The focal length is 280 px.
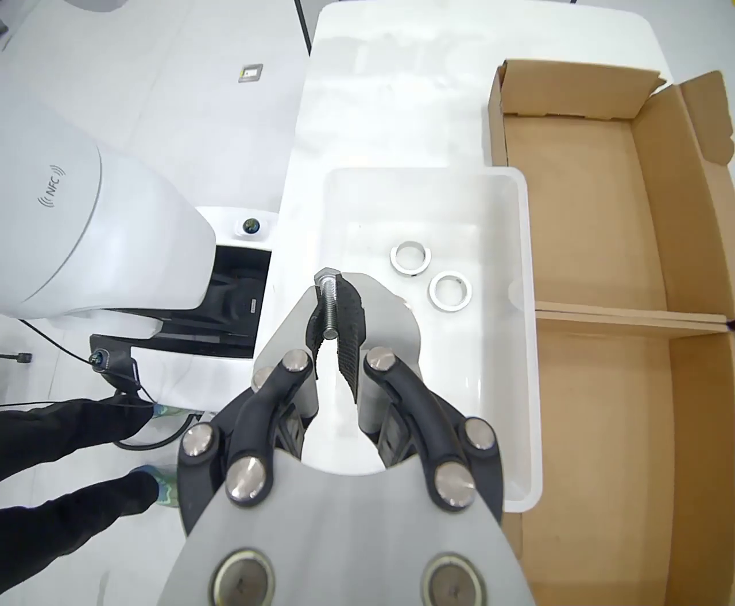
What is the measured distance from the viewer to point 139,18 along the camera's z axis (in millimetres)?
1670

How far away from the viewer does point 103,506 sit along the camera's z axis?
687mm

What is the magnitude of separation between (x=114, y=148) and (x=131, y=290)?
0.162m

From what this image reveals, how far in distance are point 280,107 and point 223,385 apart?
1.289 meters

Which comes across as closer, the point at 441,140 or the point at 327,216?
the point at 327,216

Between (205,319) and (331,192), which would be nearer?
(331,192)

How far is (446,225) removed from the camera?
0.350 m

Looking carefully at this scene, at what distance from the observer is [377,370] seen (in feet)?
0.271

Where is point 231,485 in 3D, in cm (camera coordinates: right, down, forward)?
(-2.5, 3.9, 5.5)

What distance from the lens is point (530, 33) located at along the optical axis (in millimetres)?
413

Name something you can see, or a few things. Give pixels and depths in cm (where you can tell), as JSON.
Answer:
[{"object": "white tray", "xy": [518, 241], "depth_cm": 24.5}, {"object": "bolt", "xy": [329, 304]}]

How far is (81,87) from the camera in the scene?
157.3cm

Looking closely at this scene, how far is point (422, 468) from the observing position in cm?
6.0

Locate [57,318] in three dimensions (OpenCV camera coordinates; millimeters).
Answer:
(-333, 30, 299)

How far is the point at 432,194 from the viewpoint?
1.008 ft

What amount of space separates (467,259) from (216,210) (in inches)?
29.70

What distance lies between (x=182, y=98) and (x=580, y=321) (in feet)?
6.352

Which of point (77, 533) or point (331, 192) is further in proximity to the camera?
point (77, 533)
